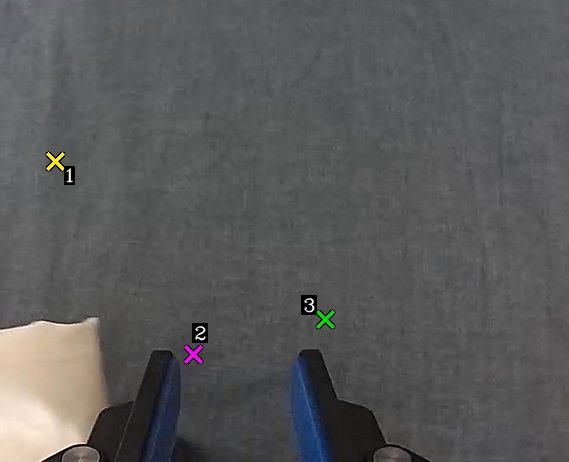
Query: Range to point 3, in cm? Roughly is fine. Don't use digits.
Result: twenty-three centimetres
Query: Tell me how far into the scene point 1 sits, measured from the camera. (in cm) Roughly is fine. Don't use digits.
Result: twenty-eight centimetres
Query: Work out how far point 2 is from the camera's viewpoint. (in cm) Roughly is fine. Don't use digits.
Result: twenty-three centimetres
